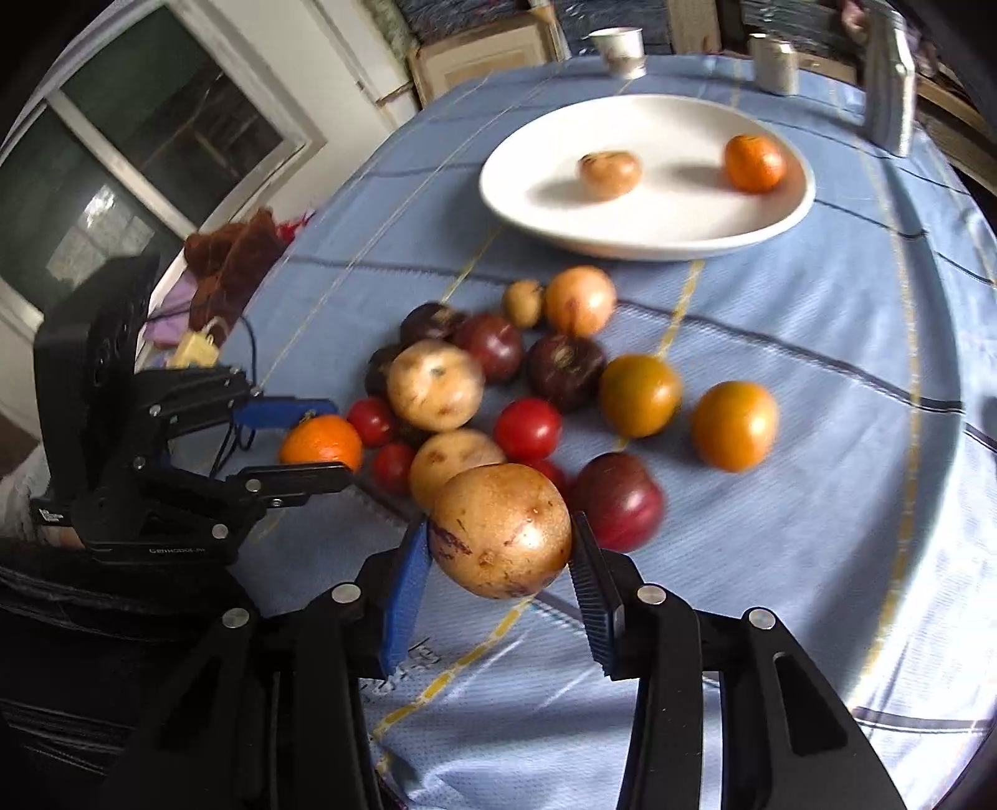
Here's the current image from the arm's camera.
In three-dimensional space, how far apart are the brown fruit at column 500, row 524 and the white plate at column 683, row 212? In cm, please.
24.2

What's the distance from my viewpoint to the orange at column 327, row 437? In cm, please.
17.6

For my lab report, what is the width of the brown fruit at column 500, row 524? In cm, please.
4.1

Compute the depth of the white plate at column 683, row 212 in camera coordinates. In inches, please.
8.4

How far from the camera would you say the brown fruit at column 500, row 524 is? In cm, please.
10.1

